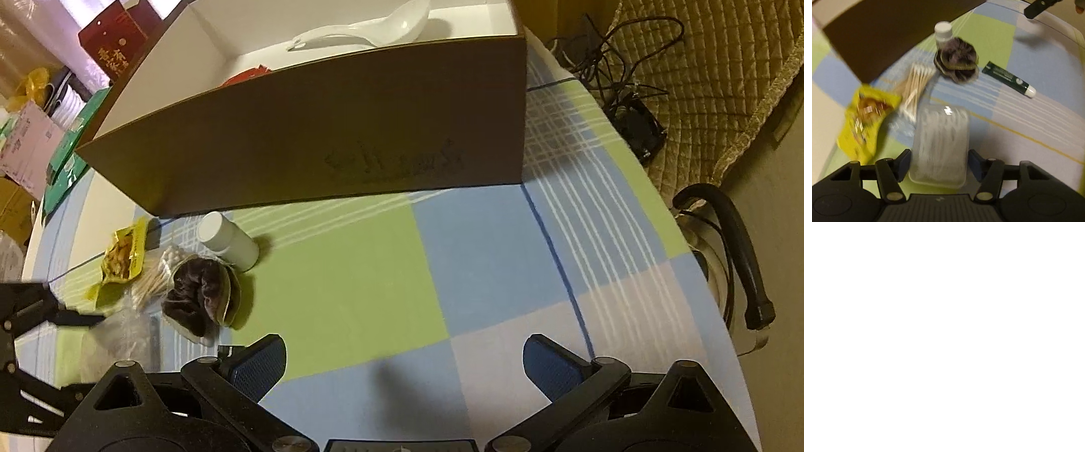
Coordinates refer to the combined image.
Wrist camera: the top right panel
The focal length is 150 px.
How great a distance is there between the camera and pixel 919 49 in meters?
0.24

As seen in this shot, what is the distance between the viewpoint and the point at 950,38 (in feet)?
0.68

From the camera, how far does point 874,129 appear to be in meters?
0.16

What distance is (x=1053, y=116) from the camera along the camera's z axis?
0.622 ft

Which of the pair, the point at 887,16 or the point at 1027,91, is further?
the point at 1027,91

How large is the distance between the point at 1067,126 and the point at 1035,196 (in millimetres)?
194

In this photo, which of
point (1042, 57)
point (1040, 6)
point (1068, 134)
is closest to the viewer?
point (1040, 6)

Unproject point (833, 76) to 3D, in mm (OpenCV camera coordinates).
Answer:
(-210, -66, 221)

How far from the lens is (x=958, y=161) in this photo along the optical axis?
132 millimetres

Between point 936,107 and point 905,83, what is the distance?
6.6cm

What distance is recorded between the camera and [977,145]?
6.98 inches

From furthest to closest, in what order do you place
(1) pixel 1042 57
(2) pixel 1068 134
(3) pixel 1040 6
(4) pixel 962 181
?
(1) pixel 1042 57 > (2) pixel 1068 134 > (3) pixel 1040 6 > (4) pixel 962 181

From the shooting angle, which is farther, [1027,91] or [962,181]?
[1027,91]

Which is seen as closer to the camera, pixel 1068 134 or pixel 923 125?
pixel 923 125

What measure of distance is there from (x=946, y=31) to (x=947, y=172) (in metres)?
0.18

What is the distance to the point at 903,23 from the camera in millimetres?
184

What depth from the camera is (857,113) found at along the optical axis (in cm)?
17.2

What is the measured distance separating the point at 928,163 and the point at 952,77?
11.4cm

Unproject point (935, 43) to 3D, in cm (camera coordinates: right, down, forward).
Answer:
(-2.2, -11.4, 24.4)

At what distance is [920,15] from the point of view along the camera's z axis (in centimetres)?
19.8

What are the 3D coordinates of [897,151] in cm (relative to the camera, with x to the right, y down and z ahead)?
(-6.1, 4.9, 17.5)

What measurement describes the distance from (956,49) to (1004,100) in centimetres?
9.3

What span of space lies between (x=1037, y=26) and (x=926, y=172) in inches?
14.32
